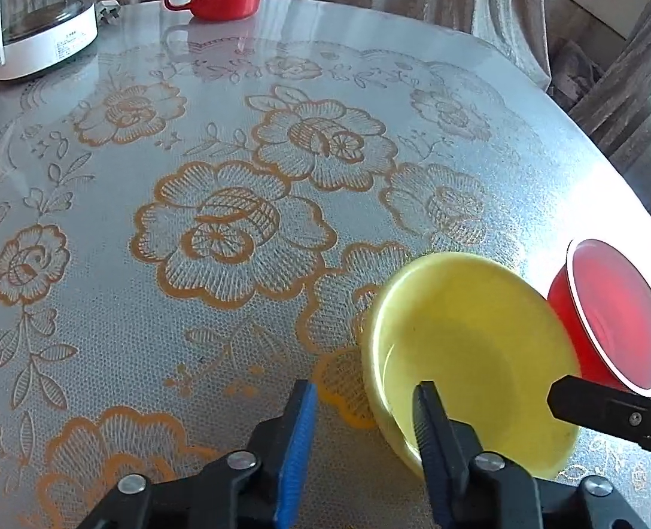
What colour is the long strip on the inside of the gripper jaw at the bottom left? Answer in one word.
Blue
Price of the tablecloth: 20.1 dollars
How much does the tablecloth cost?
The tablecloth costs 20.1 dollars.
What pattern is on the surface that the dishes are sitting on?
It has large flowers and leafy sprigs outlined in gold and orange tones.
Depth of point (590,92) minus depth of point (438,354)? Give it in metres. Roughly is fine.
Roughly 1.49 m farther from the camera.
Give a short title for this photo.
Bowls on a patterned tablecloth
